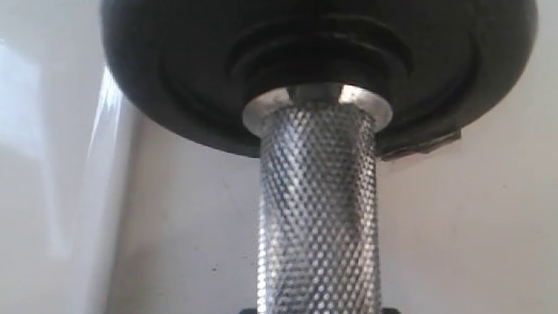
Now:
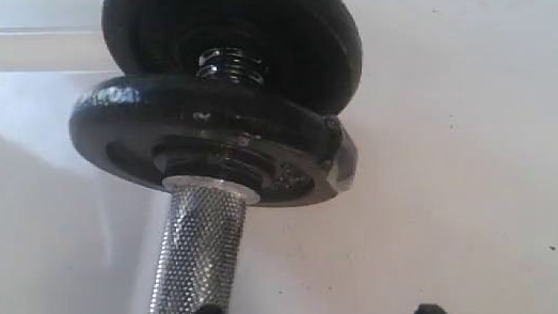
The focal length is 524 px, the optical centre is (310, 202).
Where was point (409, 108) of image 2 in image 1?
hidden
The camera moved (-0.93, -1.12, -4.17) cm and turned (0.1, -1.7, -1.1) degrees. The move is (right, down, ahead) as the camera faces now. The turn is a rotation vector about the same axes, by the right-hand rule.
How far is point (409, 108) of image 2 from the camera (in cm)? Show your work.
In image 1: hidden, so can't triangulate
Depth ≈ 22.4 cm
